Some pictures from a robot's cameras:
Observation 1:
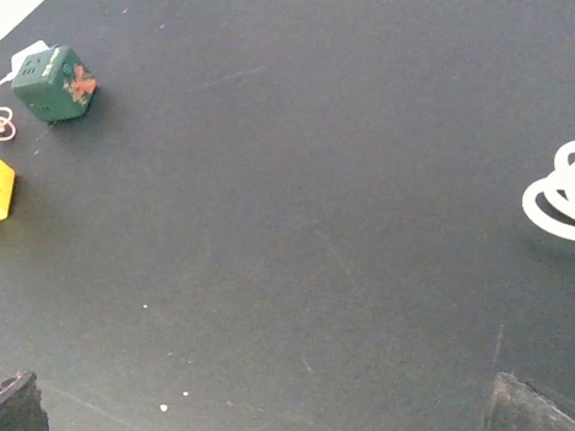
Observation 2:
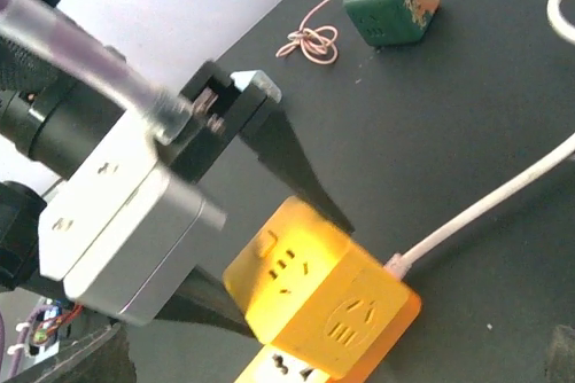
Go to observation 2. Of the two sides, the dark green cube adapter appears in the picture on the right.
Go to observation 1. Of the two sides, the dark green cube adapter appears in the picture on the left.
